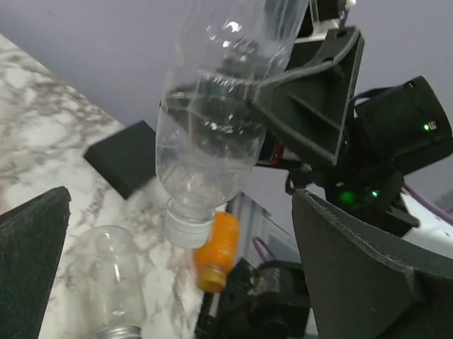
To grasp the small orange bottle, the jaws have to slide right.
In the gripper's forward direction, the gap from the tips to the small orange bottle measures 15.2 cm.
